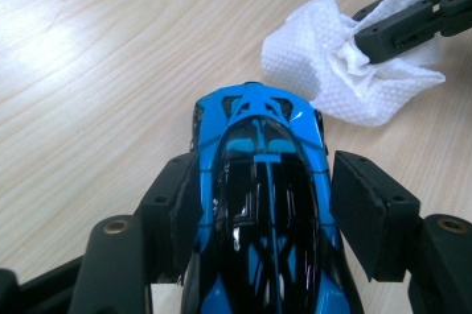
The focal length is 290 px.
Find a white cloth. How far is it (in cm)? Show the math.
Location: (316, 65)
Endpoints: (262, 62), (435, 62)
Apparent span = 435 - 262 = 173 px
True span: about 10.8 cm
Depth = focal length * true span / apparent span = 290 * 10.8 / 173 = 18.1 cm
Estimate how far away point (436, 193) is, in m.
0.161
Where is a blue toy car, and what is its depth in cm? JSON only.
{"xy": [269, 268], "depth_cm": 10.3}
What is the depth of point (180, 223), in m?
0.070
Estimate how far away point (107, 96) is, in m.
0.174
